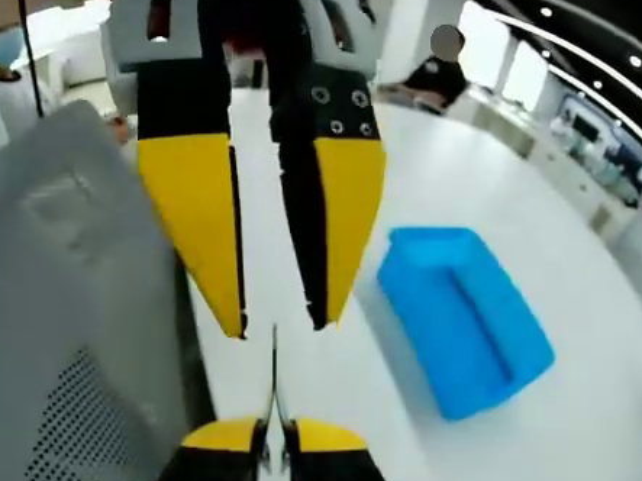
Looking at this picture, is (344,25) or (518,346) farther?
(518,346)

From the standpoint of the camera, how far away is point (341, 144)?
0.252 ft

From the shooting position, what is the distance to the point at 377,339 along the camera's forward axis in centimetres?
24.1

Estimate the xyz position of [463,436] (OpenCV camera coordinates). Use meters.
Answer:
(0.121, 0.150, 0.190)

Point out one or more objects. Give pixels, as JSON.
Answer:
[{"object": "thin metal tweezers", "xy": [274, 391]}]

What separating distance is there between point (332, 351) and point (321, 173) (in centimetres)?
18.0

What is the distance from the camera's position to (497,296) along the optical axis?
10.76 inches

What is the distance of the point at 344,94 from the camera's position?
0.264ft

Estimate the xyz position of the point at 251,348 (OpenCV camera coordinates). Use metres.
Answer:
(-0.049, 0.078, 0.207)

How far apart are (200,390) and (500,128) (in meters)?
3.605

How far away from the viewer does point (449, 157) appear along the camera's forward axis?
0.653m

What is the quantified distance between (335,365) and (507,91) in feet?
20.450

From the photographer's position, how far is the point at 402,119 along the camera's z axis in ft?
2.551

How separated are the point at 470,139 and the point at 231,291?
101.2cm

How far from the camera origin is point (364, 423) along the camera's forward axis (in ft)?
0.606

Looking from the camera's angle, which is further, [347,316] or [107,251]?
[347,316]

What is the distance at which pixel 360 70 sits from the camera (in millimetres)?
83

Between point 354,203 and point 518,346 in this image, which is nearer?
point 354,203
